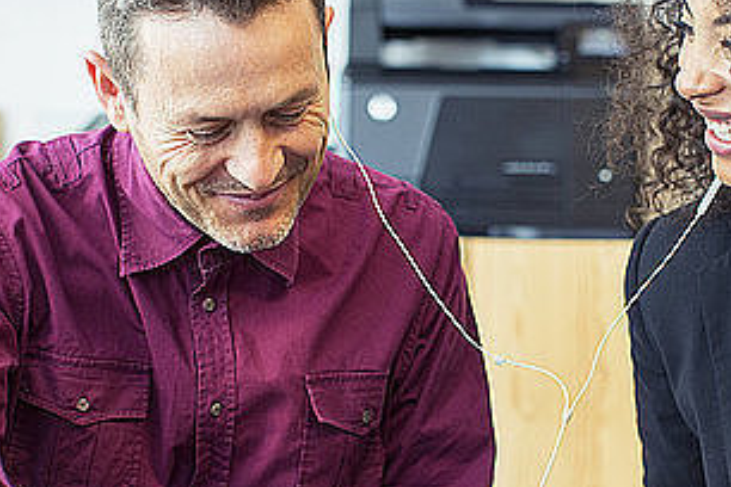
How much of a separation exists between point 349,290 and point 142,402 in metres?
0.21

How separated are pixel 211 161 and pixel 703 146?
54 centimetres

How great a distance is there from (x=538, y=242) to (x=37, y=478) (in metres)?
1.24

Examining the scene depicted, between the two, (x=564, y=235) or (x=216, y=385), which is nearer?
(x=216, y=385)

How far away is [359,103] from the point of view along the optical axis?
8.34ft

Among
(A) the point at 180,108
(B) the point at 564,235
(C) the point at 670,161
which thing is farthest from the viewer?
(B) the point at 564,235

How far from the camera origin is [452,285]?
5.06 feet

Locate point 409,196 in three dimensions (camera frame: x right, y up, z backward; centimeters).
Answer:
(4, 4, -158)

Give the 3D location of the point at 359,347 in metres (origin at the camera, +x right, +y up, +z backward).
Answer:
(-0.01, -0.09, -1.47)

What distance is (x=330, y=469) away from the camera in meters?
1.46

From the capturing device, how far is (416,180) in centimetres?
254

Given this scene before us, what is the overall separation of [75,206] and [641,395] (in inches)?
22.3

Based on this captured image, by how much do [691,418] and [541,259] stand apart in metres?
1.01

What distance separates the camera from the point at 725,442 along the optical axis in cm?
147

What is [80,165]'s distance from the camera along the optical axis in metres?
1.49

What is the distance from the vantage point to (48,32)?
10.00ft

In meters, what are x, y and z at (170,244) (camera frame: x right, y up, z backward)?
(-0.17, 0.00, -1.43)

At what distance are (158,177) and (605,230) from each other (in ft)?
4.09

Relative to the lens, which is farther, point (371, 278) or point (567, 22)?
point (567, 22)

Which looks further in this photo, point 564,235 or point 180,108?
point 564,235

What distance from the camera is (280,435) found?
144cm

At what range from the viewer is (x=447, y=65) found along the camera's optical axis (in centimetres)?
266

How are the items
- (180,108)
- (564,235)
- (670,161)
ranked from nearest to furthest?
(180,108), (670,161), (564,235)
